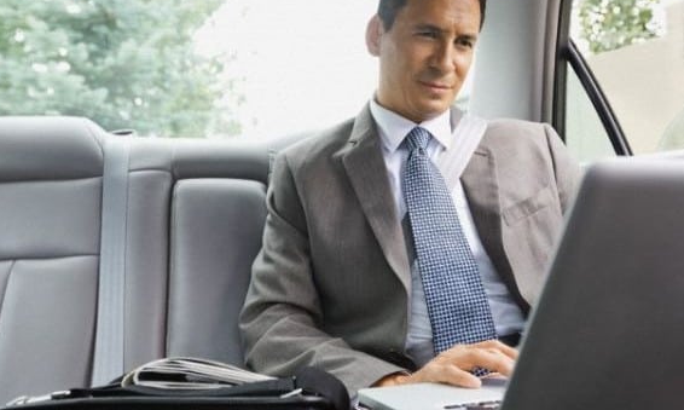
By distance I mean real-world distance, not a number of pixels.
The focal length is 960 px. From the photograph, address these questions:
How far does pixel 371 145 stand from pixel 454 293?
34 cm

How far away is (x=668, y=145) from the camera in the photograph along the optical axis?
2.15 meters

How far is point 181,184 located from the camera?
6.77 feet

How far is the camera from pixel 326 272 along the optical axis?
5.98 feet

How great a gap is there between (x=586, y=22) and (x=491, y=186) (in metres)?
0.71

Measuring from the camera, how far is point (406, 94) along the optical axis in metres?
1.90

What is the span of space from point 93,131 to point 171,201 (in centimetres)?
23

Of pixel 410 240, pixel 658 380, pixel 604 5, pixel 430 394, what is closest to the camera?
pixel 658 380

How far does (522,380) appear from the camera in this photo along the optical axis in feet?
1.92

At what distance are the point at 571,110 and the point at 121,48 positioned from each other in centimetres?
124

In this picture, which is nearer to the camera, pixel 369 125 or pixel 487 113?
pixel 369 125

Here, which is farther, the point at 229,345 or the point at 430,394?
the point at 229,345

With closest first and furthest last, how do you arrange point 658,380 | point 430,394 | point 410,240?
point 658,380 → point 430,394 → point 410,240

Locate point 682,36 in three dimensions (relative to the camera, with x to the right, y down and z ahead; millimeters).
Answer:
(768, -379, 2163)

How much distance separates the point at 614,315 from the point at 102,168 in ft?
5.37

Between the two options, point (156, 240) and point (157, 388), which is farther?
point (156, 240)

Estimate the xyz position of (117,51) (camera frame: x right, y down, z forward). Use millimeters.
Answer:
(-630, -431, 2688)

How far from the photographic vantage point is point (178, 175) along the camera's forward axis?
2.08 metres

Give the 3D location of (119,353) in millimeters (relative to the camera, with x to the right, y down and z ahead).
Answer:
(-448, 298, 1924)

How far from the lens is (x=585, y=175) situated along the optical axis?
21.3 inches

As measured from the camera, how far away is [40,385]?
6.23 feet

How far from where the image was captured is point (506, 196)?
1865 mm

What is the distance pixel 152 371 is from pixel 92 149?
0.84 meters
